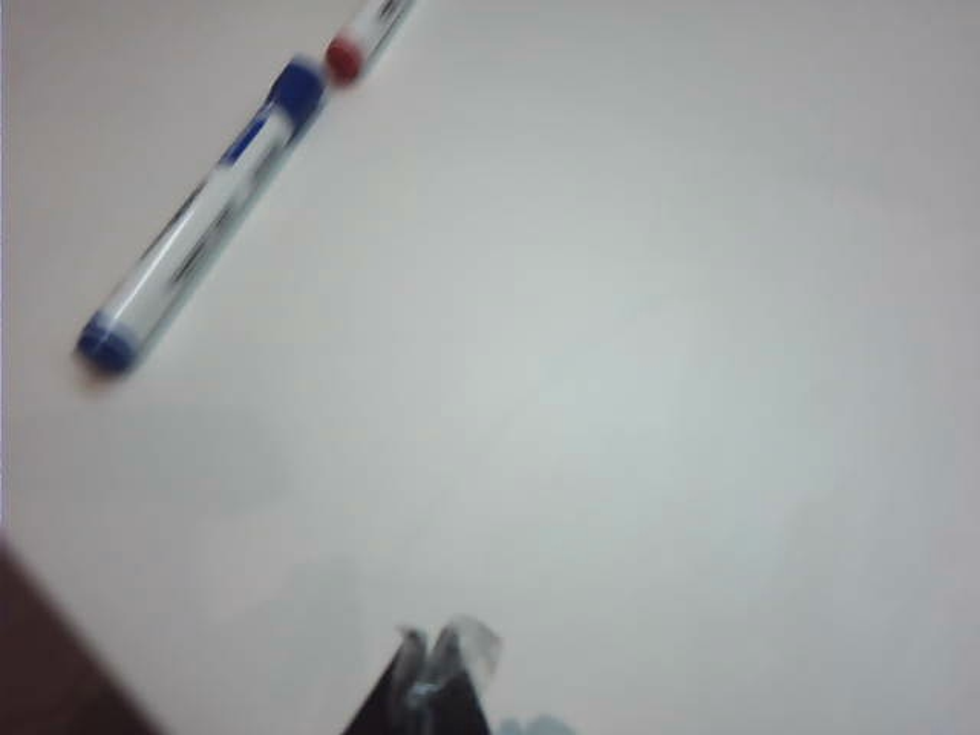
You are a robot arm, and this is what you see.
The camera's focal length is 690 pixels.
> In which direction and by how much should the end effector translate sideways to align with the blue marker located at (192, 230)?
left: 3.8 inches
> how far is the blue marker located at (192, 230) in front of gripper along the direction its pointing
approx. 6.2 inches
